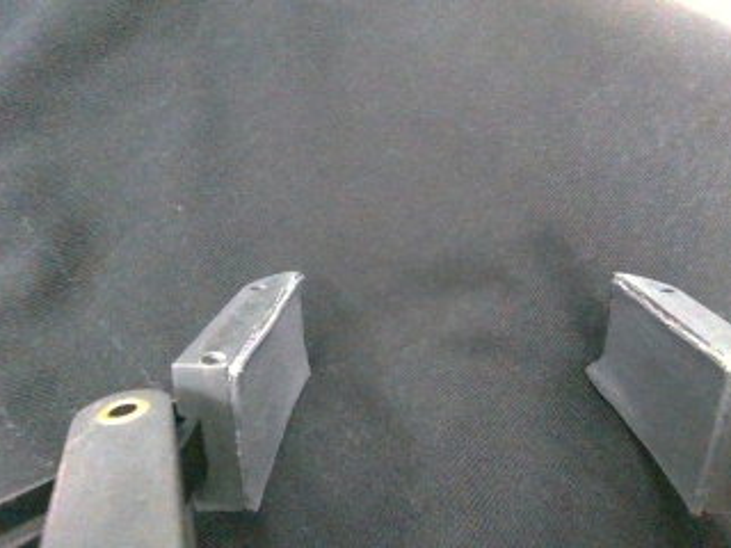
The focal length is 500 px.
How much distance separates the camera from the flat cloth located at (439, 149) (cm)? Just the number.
16.2
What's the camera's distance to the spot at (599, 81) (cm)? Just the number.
16.4
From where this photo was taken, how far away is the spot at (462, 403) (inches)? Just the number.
4.2
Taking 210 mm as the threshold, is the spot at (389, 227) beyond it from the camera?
nope
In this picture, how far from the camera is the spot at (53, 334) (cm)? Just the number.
13.3
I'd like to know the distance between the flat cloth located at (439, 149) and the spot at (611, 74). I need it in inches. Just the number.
2.6
